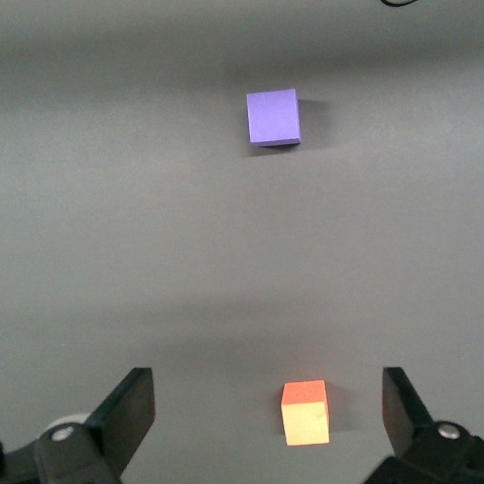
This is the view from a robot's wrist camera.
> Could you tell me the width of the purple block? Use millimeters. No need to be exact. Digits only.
62
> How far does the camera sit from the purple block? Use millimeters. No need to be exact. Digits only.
489
